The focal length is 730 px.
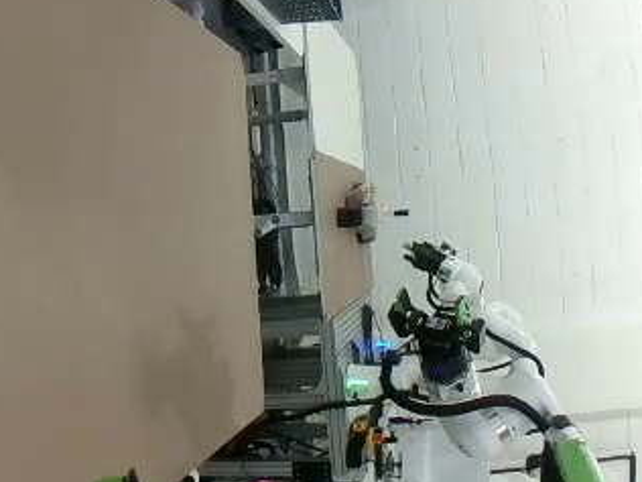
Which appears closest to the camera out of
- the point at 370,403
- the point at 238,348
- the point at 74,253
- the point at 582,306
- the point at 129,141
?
the point at 74,253

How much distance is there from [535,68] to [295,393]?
93.13 inches

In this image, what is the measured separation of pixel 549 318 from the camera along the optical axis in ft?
13.08

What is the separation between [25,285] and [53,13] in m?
0.25

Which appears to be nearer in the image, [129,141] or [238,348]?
[129,141]

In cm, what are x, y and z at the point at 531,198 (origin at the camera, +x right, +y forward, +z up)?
(118.7, 403.4, 24.6)

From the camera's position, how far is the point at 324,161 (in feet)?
9.10

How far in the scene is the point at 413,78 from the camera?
422.9cm

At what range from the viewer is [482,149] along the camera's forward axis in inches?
162.03

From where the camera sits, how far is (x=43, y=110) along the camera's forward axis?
0.61m

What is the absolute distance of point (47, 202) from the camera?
0.61 meters

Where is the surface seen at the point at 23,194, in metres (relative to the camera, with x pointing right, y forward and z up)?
(-0.247, 0.576, 0.040)

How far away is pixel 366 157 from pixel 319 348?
1591 mm

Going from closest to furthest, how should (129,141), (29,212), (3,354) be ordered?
(3,354)
(29,212)
(129,141)

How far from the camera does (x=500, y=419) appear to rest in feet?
3.77

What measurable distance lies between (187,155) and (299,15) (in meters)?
0.64

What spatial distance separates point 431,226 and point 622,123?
1255mm

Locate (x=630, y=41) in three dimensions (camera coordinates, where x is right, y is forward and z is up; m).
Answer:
(1.771, 3.866, 1.155)

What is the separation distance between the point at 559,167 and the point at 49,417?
3789mm

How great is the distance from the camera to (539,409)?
112.0 cm

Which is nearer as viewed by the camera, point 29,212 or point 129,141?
point 29,212

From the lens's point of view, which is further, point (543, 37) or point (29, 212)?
point (543, 37)

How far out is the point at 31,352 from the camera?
57.0 centimetres
